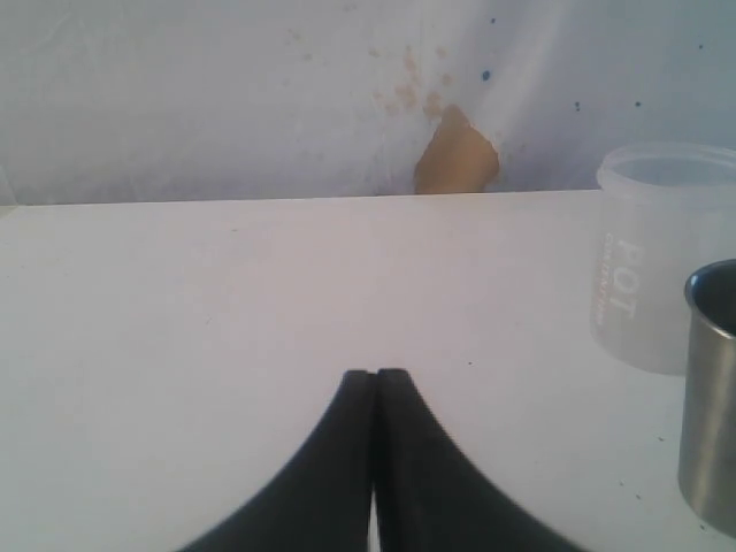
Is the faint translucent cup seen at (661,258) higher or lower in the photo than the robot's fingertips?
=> higher
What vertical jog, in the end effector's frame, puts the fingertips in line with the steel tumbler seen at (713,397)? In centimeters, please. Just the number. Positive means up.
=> -8.6
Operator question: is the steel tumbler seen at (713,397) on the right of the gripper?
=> yes
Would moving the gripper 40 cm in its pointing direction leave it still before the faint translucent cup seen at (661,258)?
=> no
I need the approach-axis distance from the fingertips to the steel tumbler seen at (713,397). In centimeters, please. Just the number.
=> 12.6
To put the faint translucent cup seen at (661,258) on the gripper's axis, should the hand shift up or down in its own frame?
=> down
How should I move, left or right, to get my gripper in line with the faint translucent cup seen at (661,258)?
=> right
